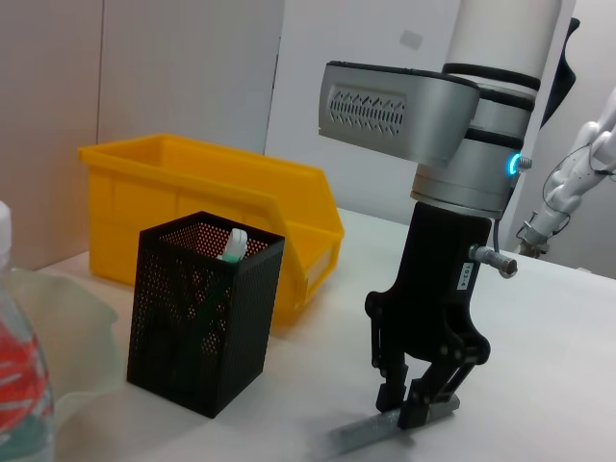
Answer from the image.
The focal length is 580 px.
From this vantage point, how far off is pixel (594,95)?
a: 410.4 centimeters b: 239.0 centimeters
b
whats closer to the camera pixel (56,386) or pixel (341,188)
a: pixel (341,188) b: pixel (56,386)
b
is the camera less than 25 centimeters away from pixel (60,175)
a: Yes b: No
b
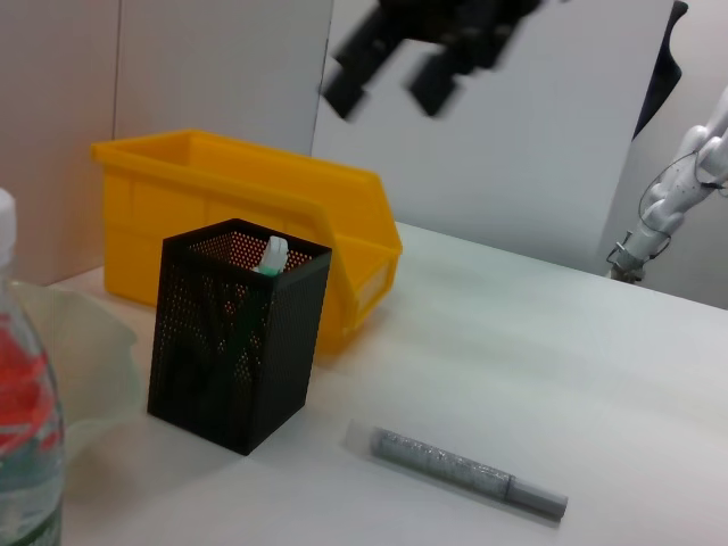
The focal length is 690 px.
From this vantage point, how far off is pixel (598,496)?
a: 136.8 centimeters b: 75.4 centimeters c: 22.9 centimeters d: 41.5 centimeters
d
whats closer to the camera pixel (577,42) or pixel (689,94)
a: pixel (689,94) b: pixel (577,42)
b
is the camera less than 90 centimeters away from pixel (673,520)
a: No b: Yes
b
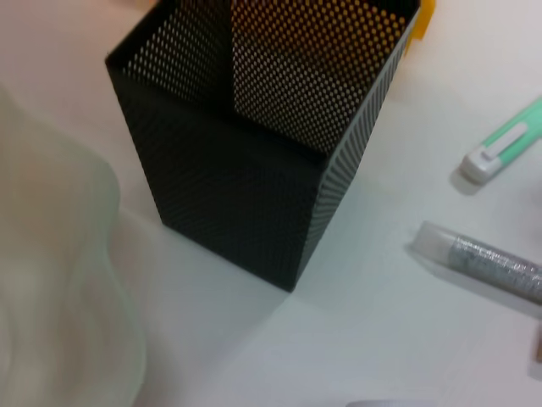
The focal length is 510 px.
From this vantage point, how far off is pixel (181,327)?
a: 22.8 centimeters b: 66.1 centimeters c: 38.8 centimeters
a
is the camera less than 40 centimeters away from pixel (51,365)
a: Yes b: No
a
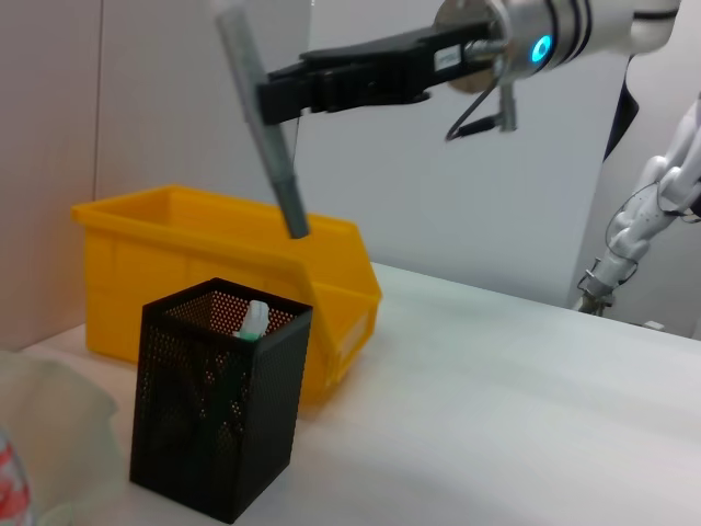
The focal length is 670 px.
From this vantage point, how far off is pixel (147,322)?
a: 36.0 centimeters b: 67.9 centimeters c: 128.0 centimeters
a
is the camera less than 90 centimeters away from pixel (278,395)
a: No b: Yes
b
